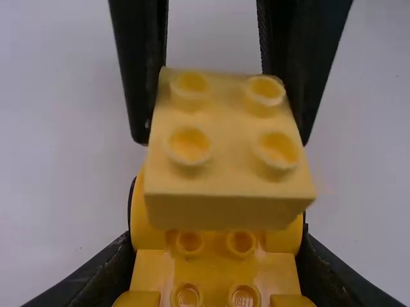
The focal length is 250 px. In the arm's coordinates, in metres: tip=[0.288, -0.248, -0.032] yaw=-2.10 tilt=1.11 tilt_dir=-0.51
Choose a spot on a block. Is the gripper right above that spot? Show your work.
Block: at (227, 150)
Where the gripper would land: (211, 246)
Offset right in the picture ≈ 0.006 m
Offset up in the picture ≈ 0.001 m
Picture right, in the arm's axes = (cos(yaw), sin(yaw)) = (cos(-2.10), sin(-2.10)) = (-0.505, -0.863)
Picture up, in the arm's axes = (-sin(yaw), cos(yaw)) = (0.863, -0.505)
Move = offset right * picture right + offset up * picture up = 0.006 * (-0.505, -0.863) + 0.001 * (0.863, -0.505) = (-0.002, -0.006) m
Goal = tip + move = (0.288, -0.248) + (-0.002, -0.006) = (0.286, -0.254) m
Length of the move = sqrt((-0.002)^2 + (-0.006)^2) = 0.006 m
Lined up (within 0.02 m)? 0.006 < 0.02, so yes
